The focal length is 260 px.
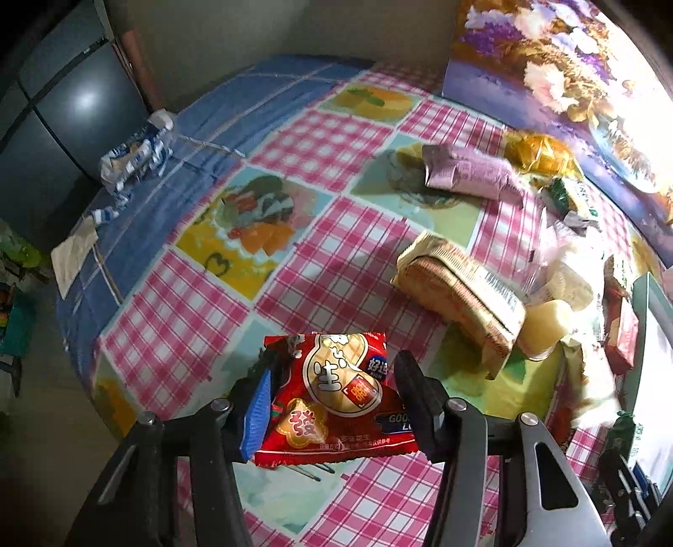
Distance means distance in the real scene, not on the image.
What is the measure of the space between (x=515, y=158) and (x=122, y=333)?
475mm

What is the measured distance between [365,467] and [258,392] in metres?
0.106

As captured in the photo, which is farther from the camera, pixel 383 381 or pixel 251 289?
pixel 251 289

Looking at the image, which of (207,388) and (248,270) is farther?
(248,270)

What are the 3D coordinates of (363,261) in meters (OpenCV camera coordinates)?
(0.021, -0.020, 0.194)

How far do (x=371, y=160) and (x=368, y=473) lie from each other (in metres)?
0.270

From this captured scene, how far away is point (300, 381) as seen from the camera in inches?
3.99

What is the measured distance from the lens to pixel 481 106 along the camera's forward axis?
0.265 meters

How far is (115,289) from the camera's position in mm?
208

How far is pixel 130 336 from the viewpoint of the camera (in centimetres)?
18.3

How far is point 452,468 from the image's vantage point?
0.157 feet

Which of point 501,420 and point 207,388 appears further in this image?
point 207,388

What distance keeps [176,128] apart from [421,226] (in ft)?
1.328

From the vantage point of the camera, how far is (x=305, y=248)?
20.3 centimetres

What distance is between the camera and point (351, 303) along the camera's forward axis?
182 millimetres

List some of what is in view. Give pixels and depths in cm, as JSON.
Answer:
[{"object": "red peanut packet", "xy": [337, 404], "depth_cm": 9.6}, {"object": "pink pack", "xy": [467, 173], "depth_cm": 18.5}, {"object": "tan cracker pack", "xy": [459, 295], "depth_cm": 13.5}, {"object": "jelly cup", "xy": [543, 328], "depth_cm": 13.5}]

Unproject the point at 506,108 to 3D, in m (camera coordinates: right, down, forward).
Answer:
(0.247, -0.261, 0.242)

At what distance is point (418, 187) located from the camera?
21.9 centimetres
